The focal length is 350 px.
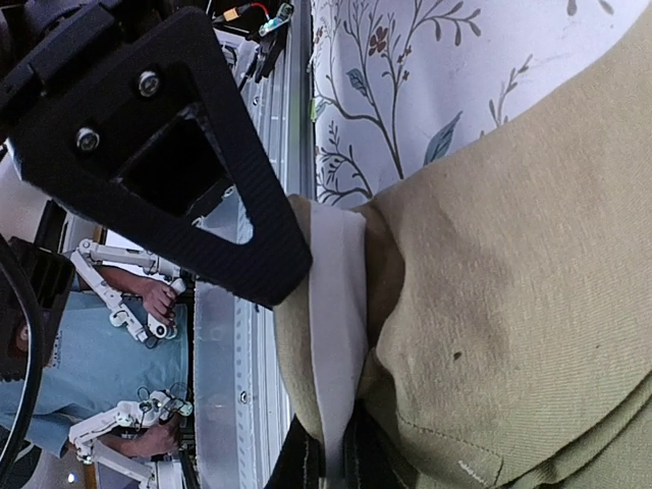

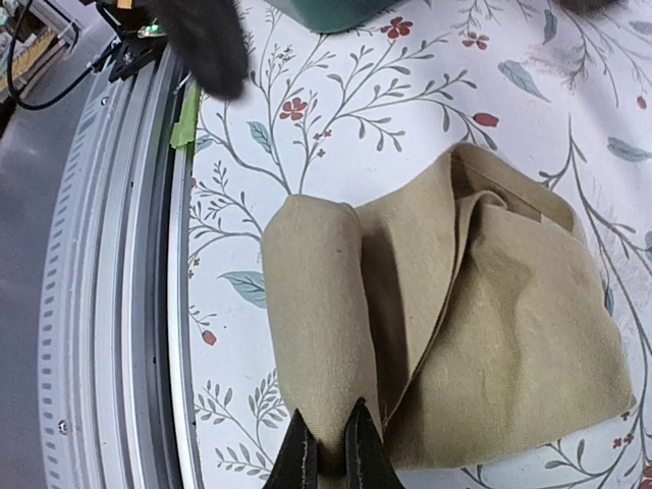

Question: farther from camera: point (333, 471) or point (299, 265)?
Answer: Point (299, 265).

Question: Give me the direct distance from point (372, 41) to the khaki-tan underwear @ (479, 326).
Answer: 0.157 meters.

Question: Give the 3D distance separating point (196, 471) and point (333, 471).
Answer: 0.119 meters.

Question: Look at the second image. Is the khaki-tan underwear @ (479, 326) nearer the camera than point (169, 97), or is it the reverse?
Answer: The khaki-tan underwear @ (479, 326).

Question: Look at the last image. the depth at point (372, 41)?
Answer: 0.171 meters.

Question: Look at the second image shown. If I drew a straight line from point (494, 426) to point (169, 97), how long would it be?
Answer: 0.291 meters.

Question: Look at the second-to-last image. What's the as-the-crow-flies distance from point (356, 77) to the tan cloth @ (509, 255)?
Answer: 0.124 meters.

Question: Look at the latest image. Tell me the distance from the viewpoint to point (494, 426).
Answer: 0.089 meters.

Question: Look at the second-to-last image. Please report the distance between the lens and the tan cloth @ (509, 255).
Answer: 0.064 meters.

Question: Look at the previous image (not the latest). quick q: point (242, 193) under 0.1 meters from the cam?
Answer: Yes.

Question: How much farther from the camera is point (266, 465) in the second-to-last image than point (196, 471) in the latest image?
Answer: 0.053 meters.

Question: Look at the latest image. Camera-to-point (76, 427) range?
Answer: 0.159 meters.

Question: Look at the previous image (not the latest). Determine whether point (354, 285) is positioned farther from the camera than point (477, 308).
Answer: Yes.

